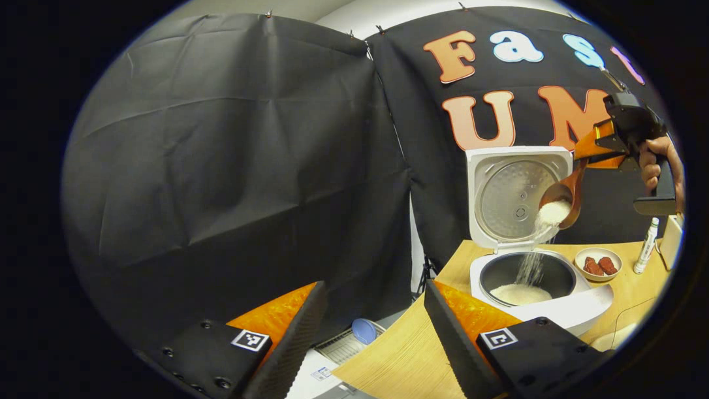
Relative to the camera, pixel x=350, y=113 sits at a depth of 82.8 cm.
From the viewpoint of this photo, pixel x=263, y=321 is 8.6 cm away.
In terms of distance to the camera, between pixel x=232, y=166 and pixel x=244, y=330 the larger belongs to pixel x=232, y=166.
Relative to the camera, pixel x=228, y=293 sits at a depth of 49.6 cm.
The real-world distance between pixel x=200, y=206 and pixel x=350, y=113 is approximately 70.1 cm.
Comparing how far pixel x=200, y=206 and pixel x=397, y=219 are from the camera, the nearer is pixel x=200, y=206.
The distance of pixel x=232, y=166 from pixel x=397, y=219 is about 81.6 cm.
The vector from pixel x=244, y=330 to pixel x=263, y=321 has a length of 1.9 cm.
